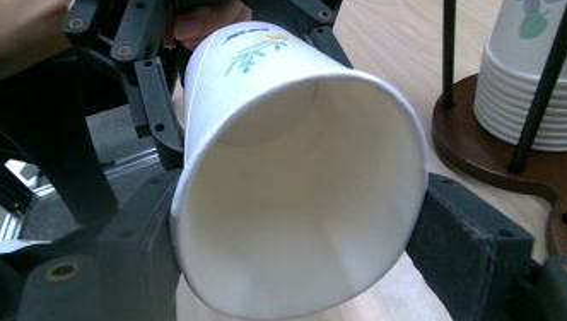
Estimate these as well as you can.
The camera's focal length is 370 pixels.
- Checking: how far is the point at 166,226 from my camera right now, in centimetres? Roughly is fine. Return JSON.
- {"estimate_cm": 8}
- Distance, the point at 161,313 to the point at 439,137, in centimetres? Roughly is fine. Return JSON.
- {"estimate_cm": 21}
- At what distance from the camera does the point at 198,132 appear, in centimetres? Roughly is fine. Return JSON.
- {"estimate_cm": 7}
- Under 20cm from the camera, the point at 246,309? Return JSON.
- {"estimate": true}
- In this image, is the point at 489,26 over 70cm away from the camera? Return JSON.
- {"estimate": false}
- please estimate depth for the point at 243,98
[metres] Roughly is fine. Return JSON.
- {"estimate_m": 0.07}
